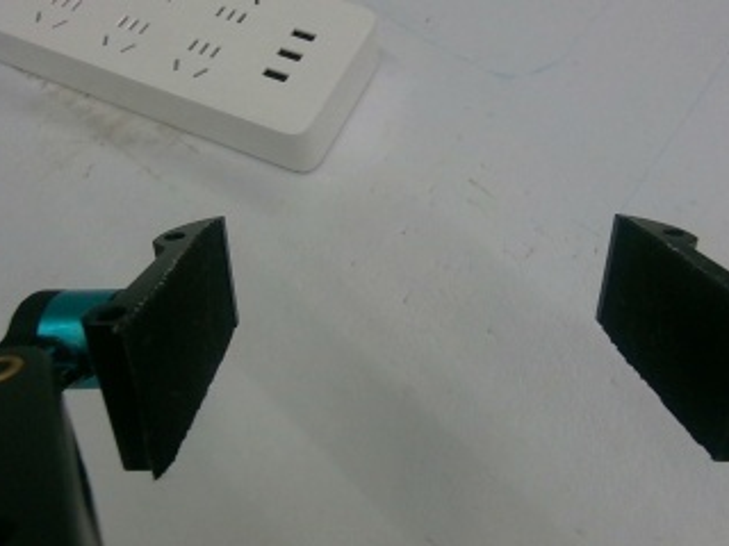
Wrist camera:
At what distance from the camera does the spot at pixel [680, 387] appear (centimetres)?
8.7cm

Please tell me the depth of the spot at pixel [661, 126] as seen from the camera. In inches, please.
9.7in

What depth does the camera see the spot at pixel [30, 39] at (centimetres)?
24.8cm

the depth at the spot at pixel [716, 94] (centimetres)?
25.4cm

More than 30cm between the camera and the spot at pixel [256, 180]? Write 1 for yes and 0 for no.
0

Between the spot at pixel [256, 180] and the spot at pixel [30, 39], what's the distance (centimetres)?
13.3cm

